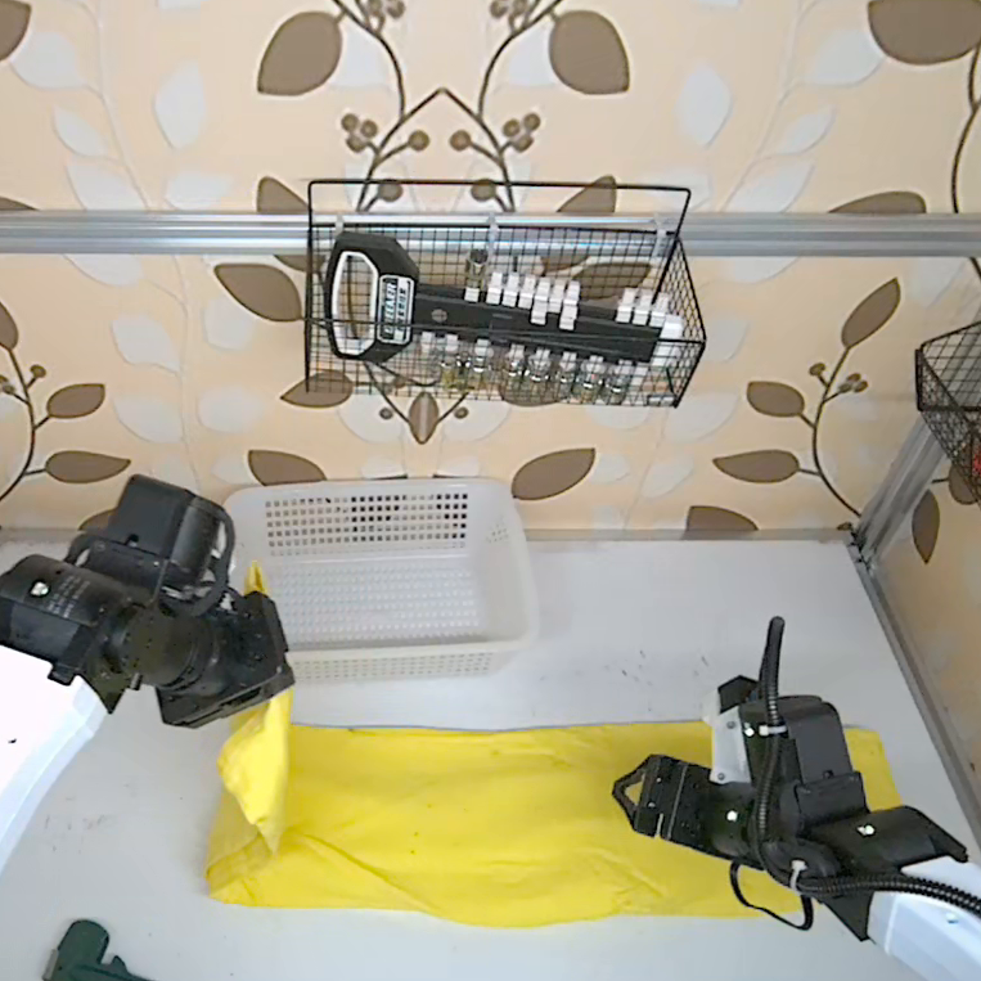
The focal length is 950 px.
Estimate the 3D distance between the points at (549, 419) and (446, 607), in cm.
25.6
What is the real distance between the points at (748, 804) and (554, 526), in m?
0.58
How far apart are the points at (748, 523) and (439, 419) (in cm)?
45.5
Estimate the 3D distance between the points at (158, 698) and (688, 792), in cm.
42.1
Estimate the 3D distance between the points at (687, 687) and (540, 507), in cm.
29.4
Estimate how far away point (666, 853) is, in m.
0.92
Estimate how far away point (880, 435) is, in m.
1.14
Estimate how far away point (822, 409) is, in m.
1.12
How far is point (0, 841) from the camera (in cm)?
44.1
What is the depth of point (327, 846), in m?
0.93
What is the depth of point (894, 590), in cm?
124.1
